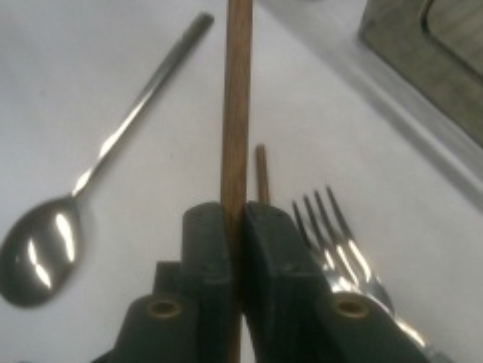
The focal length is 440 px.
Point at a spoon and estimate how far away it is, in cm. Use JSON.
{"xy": [39, 255], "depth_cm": 19.7}
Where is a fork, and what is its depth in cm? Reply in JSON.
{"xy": [333, 249], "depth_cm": 19.0}
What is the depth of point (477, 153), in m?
0.203
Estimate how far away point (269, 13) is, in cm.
24.6
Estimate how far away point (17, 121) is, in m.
0.229
